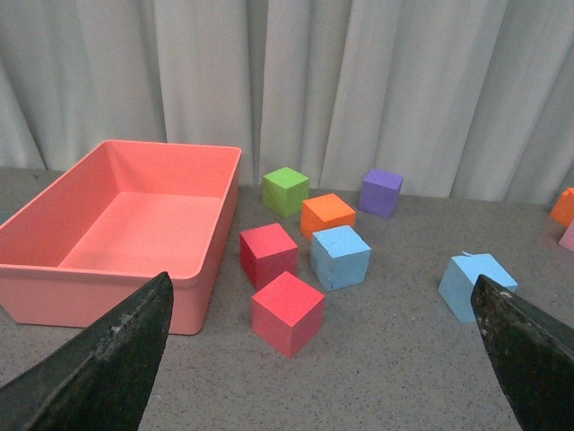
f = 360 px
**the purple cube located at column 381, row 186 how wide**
6.5 centimeters.

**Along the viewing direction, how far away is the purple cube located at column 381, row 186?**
63.1 centimeters.

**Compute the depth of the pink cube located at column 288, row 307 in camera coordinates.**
38.7 centimeters.

